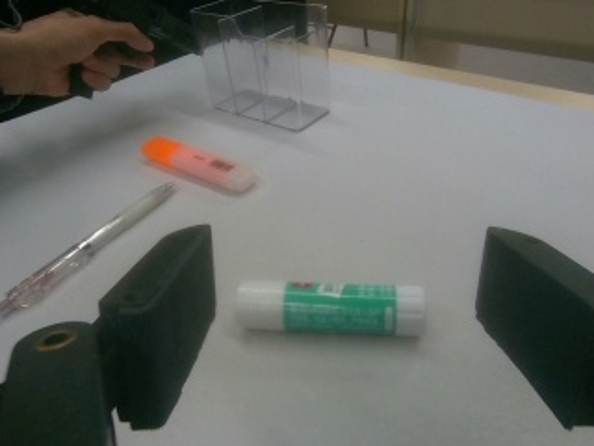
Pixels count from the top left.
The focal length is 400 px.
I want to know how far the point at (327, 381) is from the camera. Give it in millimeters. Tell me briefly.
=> The camera is separated from the point at (327, 381) by 195 millimetres.
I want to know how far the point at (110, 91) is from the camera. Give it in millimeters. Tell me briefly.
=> The camera is separated from the point at (110, 91) by 518 millimetres.
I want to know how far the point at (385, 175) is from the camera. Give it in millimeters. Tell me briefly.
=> The camera is separated from the point at (385, 175) by 327 millimetres.
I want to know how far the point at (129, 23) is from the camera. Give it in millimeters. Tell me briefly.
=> The camera is separated from the point at (129, 23) by 384 millimetres.
